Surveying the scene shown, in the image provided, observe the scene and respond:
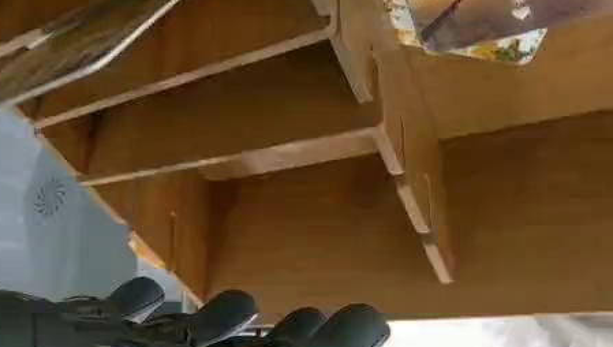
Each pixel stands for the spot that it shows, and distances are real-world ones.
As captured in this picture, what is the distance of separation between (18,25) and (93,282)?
1.154 metres

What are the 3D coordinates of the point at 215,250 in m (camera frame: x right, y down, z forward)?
(-0.039, 0.032, 0.243)

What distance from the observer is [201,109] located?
0.174 m

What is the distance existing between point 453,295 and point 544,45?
8.1 cm

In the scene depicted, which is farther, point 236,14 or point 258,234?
point 258,234

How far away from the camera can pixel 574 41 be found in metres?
0.184

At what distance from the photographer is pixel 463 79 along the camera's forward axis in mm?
200

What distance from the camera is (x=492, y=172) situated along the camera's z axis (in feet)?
0.686

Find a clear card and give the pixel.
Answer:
(82, 38)

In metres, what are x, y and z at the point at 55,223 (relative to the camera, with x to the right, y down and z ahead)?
(-0.558, 0.111, 1.242)

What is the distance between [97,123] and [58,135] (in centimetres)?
1.7

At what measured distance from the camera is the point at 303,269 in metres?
0.223

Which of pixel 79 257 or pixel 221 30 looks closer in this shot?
pixel 221 30

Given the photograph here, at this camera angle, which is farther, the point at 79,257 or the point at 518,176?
the point at 79,257

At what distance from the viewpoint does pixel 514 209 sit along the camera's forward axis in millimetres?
202

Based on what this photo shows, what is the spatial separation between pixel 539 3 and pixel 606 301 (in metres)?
0.086

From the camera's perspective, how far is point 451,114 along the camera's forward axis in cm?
21.1

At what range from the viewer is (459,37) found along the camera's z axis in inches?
7.22
